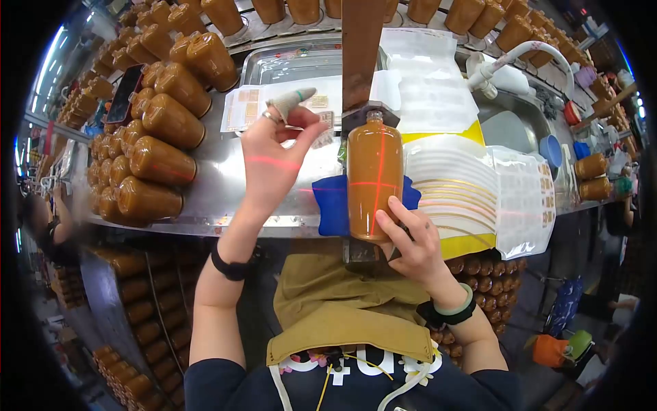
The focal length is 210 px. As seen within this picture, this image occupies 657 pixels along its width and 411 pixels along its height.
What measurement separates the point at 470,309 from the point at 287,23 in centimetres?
79.4

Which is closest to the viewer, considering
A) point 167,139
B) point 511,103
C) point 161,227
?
point 167,139

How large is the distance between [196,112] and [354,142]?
1.345 feet

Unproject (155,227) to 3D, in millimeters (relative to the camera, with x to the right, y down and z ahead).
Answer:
(-488, 77, 410)

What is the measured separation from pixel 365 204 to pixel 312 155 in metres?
0.188

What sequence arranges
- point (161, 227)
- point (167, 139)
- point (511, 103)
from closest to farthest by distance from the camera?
point (167, 139) < point (161, 227) < point (511, 103)

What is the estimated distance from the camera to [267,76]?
0.426 m

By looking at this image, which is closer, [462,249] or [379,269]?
[462,249]

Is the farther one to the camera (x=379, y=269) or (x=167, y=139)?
(x=379, y=269)

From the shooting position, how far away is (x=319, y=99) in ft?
1.370

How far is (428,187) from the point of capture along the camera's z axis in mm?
380

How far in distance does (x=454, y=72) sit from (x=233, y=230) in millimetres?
603

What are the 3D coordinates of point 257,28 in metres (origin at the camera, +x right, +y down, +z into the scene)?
(-0.225, -0.495, 0.430)

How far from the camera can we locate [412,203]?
0.364 meters

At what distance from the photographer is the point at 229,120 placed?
40.1 cm

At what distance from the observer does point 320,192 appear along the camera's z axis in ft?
1.215

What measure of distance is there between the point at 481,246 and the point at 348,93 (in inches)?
16.06

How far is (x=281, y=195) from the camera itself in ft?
0.775

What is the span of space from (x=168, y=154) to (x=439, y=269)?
0.539m

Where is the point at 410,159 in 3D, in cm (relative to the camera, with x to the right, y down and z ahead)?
(14.3, -7.5, 37.9)

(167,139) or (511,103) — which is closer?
(167,139)

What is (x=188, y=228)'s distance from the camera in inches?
16.13

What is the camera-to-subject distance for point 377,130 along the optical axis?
29.2 cm
